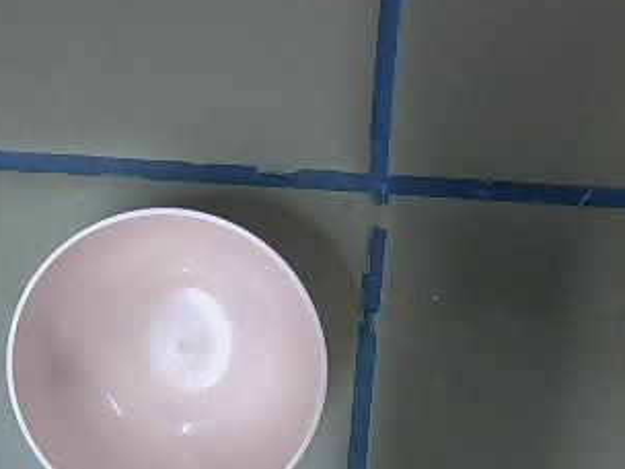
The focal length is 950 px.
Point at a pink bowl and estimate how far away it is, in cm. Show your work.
Position in the image: (169, 348)
Opposite edges: (7, 366), (325, 366)
Span in pixels = 325 - 7 = 318 px
Physical span: about 15.3 cm
Distance from the camera = focal length * physical span / span in pixels = 950 * 15.3 / 318 = 45.7 cm
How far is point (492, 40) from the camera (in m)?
0.47
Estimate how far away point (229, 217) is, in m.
0.49
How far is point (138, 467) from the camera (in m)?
0.49
